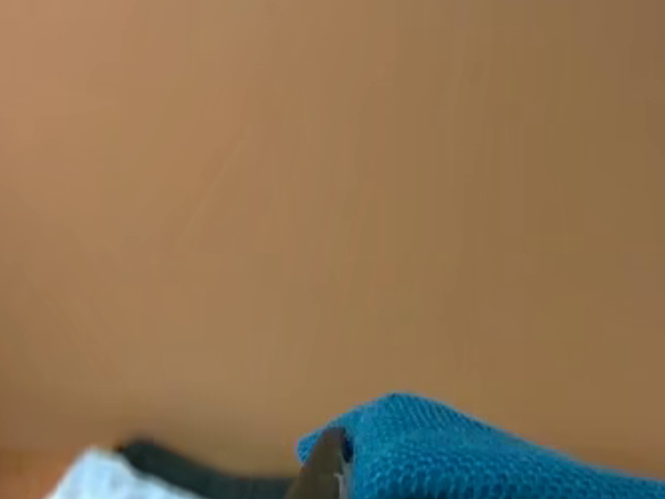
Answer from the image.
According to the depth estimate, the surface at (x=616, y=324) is 54 cm from the camera.
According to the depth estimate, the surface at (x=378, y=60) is 47 cm from the camera.
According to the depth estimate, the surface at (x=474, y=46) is 45 cm from the camera.
